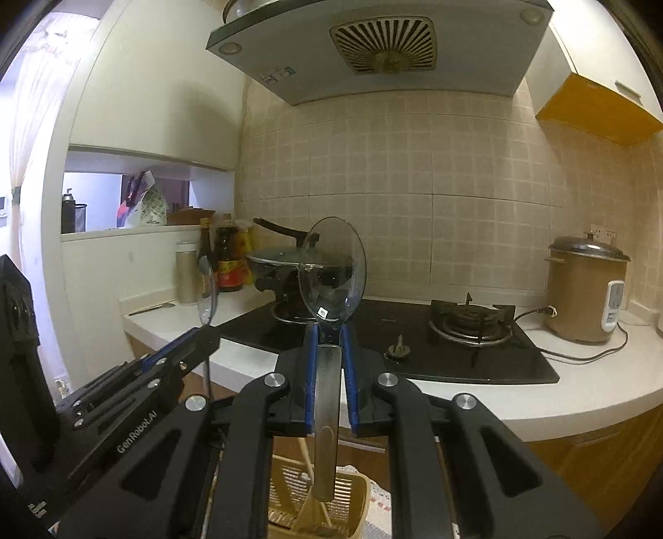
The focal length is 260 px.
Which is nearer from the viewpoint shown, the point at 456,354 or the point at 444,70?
the point at 456,354

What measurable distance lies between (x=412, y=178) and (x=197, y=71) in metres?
0.945

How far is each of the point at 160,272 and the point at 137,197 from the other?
343mm

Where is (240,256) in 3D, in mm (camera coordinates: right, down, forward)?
(-352, -51, 963)

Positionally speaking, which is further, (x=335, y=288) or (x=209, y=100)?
(x=209, y=100)

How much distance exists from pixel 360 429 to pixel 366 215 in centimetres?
84.5

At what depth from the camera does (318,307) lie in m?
0.140

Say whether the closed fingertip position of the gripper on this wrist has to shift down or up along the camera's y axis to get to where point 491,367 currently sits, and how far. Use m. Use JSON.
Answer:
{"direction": "down", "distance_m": 0.137}

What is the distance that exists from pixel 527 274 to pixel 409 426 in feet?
2.976

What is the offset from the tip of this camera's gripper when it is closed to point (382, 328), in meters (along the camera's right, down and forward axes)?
(0.119, 0.101, 0.439)

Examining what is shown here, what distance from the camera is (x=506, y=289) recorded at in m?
0.720

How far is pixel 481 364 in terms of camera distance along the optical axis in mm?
376

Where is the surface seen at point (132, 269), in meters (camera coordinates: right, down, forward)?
(-0.606, 0.000, 0.613)

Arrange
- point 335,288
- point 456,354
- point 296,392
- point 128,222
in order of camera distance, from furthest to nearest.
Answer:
1. point 128,222
2. point 456,354
3. point 335,288
4. point 296,392

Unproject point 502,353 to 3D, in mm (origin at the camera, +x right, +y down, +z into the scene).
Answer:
(340, 166, 400)

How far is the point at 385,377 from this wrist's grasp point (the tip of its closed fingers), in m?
0.051

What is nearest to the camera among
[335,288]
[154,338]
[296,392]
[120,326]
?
[296,392]

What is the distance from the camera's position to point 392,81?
0.715 metres

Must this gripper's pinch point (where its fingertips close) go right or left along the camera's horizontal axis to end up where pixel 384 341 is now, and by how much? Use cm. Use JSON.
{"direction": "right", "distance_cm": 11.1}

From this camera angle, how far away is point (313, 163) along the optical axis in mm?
910

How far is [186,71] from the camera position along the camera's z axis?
0.632 m

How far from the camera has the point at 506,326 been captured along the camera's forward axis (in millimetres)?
492

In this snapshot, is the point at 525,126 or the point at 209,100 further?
the point at 209,100

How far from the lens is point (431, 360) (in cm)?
41.2

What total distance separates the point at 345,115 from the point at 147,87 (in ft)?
2.415

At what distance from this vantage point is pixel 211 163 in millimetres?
893

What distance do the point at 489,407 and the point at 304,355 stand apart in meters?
0.329
